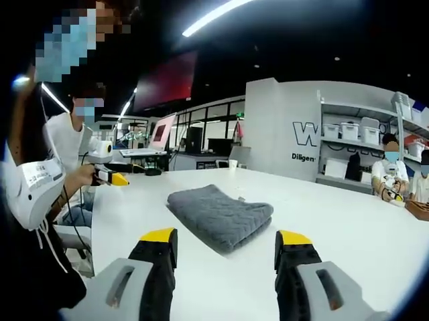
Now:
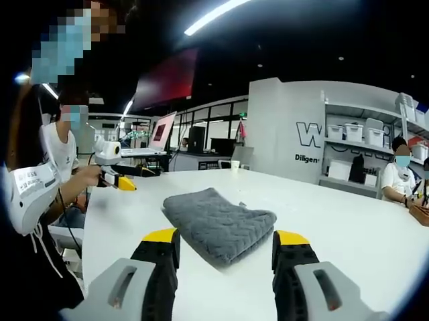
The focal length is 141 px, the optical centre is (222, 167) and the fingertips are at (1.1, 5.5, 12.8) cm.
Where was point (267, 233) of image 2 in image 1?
[266, 222]
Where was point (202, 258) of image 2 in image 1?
[206, 245]
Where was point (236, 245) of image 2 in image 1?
[238, 232]
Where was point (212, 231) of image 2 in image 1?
[216, 221]
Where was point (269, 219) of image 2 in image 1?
[266, 210]
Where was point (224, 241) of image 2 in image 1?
[227, 228]
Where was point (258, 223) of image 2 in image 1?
[257, 213]
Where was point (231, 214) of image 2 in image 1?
[232, 207]
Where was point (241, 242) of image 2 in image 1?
[242, 229]
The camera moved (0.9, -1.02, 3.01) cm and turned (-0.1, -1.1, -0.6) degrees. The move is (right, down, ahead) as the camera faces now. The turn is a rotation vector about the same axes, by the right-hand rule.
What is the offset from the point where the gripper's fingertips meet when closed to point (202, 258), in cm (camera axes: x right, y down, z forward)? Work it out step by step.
Match in image 1: (206, 245)
Lens distortion: too large to triangulate
Depth ≈ 20.5 cm
Right of the camera ≈ -3.3 cm
Down from the camera ≈ 15.8 cm
Offset = (right, down, depth) − fingertips = (-3.3, 15.8, 20.5) − (1.1, 5.5, 12.8) = (-4.4, 10.3, 7.7) cm
Would the fingertips close on that exact spot? no
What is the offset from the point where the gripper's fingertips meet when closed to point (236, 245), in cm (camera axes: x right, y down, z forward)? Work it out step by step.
Match in image 1: (238, 232)
Lens distortion: too large to triangulate
Depth ≈ 20.6 cm
Right of the camera ≈ 2.4 cm
Down from the camera ≈ 13.0 cm
Offset = (right, down, depth) − fingertips = (2.4, 13.0, 20.6) − (1.1, 5.5, 12.8) = (1.3, 7.5, 7.8) cm
Would the fingertips close on that exact spot? no
